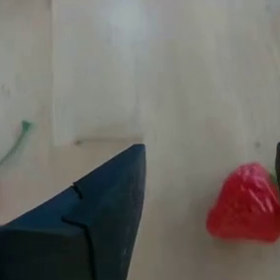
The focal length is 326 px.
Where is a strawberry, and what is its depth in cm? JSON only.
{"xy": [249, 204], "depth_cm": 12.2}
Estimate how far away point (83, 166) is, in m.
0.151
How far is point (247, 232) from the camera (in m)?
0.124
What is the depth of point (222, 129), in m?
0.157
